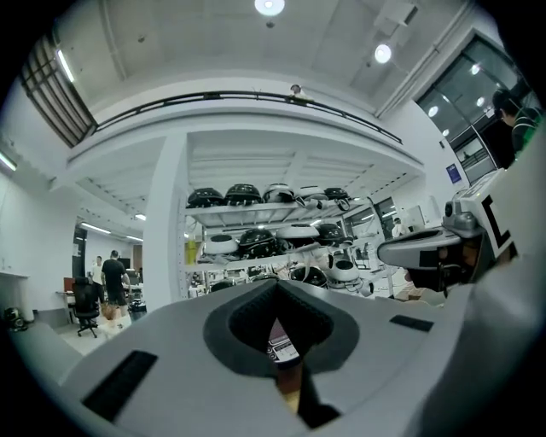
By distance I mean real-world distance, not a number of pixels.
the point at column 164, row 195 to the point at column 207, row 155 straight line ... 112.9 cm
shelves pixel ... column 256, row 208
